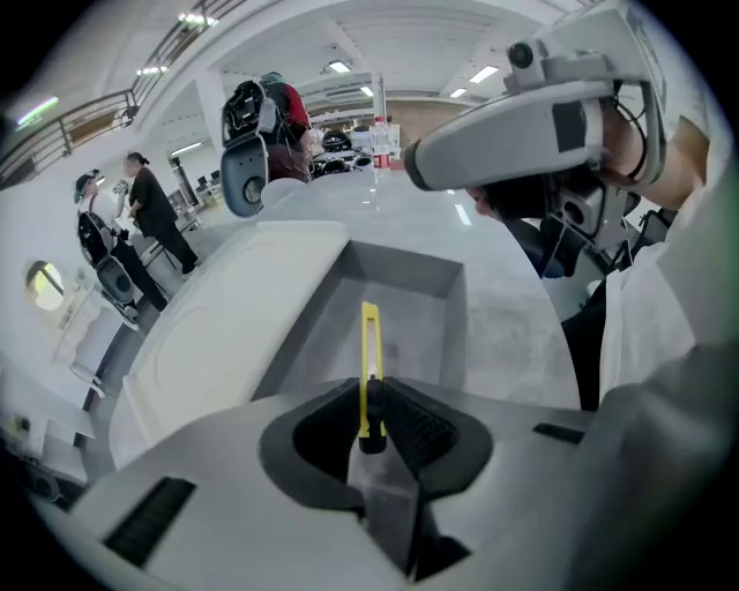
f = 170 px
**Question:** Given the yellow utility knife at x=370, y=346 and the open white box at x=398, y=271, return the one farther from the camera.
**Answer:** The open white box.

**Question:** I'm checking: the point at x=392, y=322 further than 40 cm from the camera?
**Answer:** No.

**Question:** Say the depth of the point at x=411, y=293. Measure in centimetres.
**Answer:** 20.6 cm.

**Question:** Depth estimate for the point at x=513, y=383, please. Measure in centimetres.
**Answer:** 13.0 cm.

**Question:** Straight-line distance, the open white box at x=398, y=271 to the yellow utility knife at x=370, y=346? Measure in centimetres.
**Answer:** 10.0 cm.

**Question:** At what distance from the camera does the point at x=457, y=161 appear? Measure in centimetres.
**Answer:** 5.2 cm.

